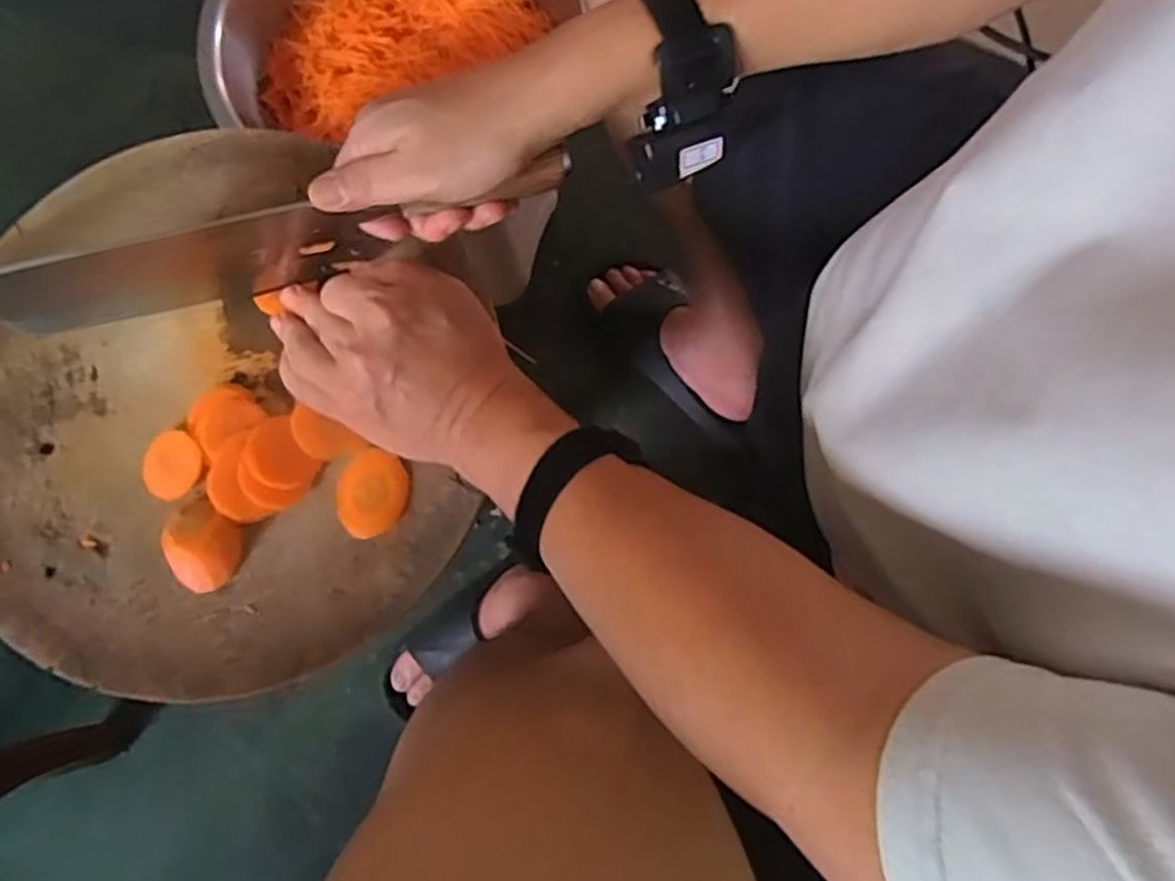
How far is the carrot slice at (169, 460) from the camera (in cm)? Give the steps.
Opposite edges: (174, 428), (174, 501)
Actual span ≈ 4.2 cm
Span in the image = 501 - 428 = 73 px
Focal length ≈ 770 px
Depth = focal length × actual span / span in the image = 770 × 4.2 / 73 = 44.3 cm
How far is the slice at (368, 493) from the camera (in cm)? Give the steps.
Opposite edges: (371, 447), (371, 539)
Actual span ≈ 5.3 cm
Span in the image = 539 - 447 = 92 px
Depth = focal length × actual span / span in the image = 770 × 5.3 / 92 = 44.4 cm
